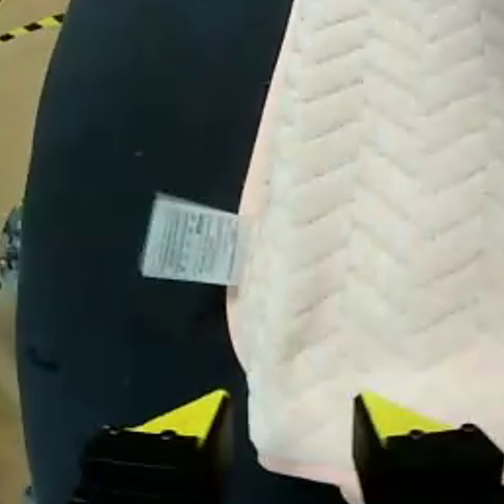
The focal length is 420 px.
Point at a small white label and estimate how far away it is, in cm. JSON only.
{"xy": [194, 239], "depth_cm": 16.9}
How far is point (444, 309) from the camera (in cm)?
15.2
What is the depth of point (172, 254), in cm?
16.5
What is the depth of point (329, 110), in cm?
16.9
